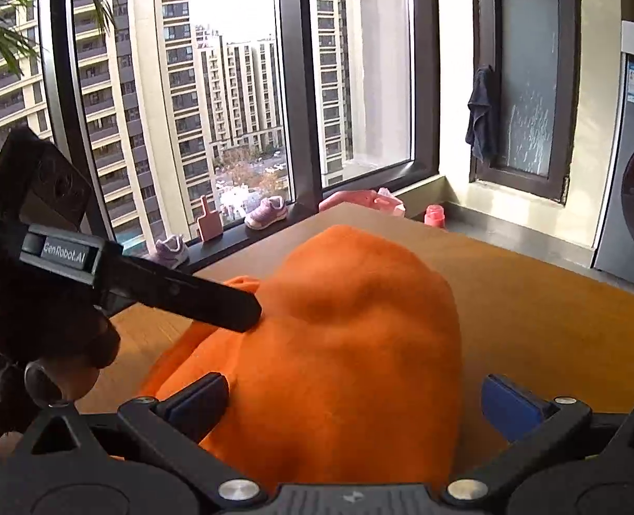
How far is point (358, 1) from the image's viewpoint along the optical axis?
1505 mm

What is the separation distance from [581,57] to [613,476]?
6.042 ft

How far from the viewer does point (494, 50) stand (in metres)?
1.516

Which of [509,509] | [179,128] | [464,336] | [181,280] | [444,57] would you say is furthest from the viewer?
[444,57]

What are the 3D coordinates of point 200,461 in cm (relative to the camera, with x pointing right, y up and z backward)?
(-2.3, -3.8, -6.5)

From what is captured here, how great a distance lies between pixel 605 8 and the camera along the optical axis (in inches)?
41.05

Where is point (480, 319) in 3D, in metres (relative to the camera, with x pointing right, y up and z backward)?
(0.134, -0.051, -0.299)

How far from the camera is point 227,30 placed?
1.084 metres

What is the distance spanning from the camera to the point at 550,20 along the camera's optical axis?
4.128 feet

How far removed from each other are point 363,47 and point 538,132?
909mm

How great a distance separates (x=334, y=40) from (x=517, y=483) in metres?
1.823

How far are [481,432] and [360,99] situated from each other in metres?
1.787

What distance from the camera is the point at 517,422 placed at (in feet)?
0.303

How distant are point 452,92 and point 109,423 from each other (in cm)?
204.7

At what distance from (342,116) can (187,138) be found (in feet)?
2.756

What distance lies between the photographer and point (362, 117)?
1809 mm

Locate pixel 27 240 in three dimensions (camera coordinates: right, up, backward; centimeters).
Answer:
(-12.0, 0.9, -12.8)

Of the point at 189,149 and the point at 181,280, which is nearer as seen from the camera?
the point at 181,280

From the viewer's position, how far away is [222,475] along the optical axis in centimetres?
6.1

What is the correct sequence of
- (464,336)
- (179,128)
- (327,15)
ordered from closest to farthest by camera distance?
(464,336), (179,128), (327,15)

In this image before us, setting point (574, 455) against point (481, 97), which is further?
point (481, 97)

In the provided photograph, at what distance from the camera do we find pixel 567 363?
25.0cm

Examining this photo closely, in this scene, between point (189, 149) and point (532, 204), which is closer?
point (189, 149)
